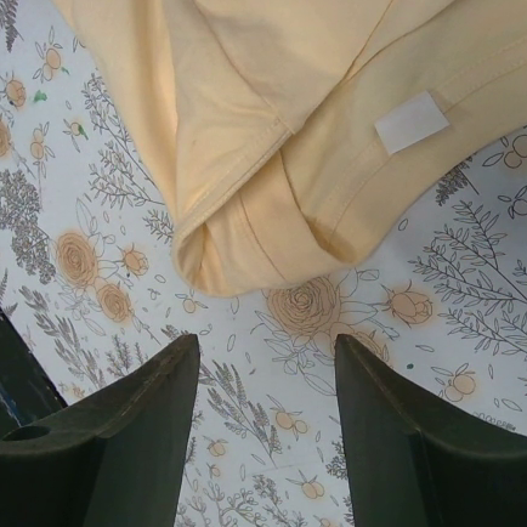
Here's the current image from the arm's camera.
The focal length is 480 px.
Is the bare floral table covering near x=505, y=296 to the gripper's left or to its right? -> right
Which way, and how far, should the hand shift sideways to be centered on the t-shirt near x=251, y=94? A rough figure will do. -> 7mm left
Estimate how much forward motion is left before the fingertips come level with the bare floral table covering near x=505, y=296. A rough figure will do. -> 48mm
